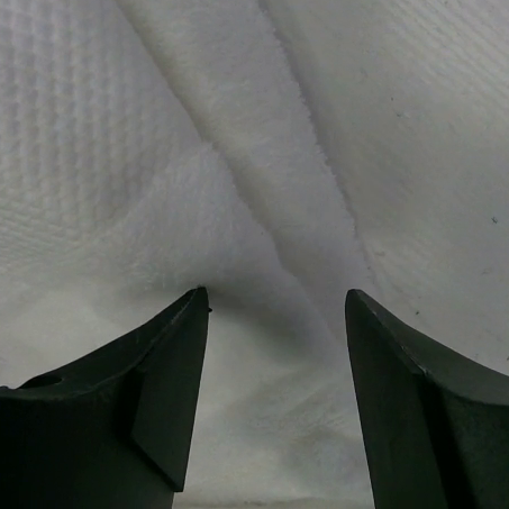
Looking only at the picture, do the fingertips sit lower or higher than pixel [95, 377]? The fingertips are higher in the picture.
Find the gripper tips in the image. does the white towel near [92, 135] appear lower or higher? In the image, the white towel near [92, 135] appears higher than the gripper tips.
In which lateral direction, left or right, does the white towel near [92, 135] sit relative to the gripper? To grasp the white towel near [92, 135], the jaws have to slide left.
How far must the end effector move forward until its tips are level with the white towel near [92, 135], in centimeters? For the fingertips to be even with the white towel near [92, 135], the arm must advance 3.4cm.
